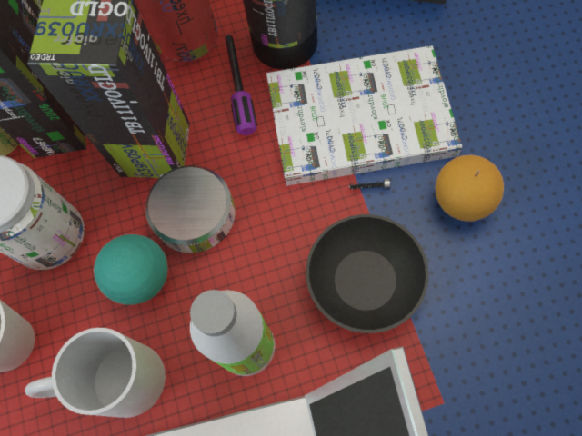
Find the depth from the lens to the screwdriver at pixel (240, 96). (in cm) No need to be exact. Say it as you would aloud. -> Sixty-four centimetres
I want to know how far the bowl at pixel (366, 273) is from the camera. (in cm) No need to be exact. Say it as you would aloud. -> Fifty-eight centimetres
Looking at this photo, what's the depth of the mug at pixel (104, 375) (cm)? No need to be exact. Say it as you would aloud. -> Fifty-six centimetres
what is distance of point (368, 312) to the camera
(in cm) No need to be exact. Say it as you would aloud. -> Fifty-six centimetres
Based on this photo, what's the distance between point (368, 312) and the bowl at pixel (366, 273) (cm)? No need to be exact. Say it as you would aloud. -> Four centimetres
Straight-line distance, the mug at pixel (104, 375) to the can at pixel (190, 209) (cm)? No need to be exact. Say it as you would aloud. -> Eighteen centimetres
